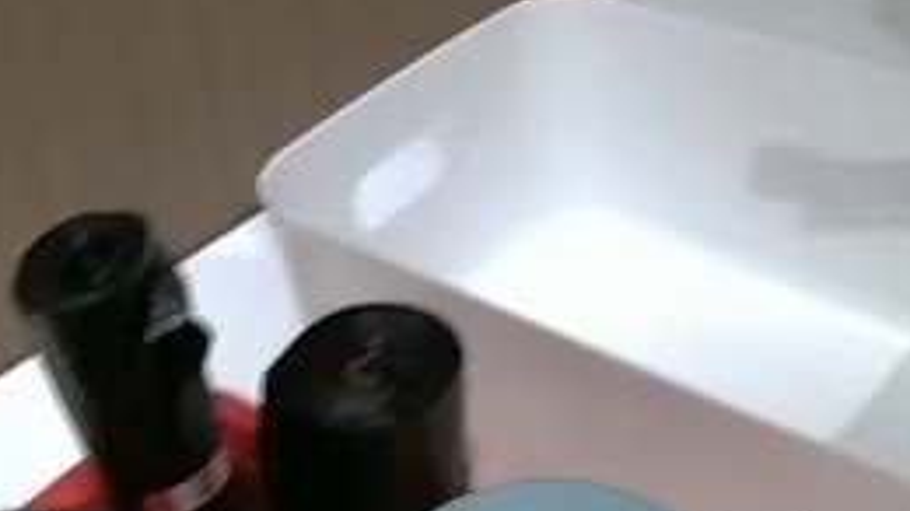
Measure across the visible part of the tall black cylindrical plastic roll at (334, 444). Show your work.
Physical size ≈ 4.8 cm
Opposite edges: (264, 444), (463, 444)
Size in the image = 463 − 264 = 199 px
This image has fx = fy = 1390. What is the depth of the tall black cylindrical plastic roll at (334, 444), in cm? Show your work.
Distance = focal length × physical size / size in the image = 1390 × 4.8 / 199 = 33.5 cm
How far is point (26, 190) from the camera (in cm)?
57.4
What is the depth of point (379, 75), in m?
0.72
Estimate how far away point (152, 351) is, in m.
0.37
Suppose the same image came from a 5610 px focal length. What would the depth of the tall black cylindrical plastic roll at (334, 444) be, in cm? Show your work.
Distance = focal length × physical size / size in the image = 5610 × 4.8 / 199 = 135.3 cm
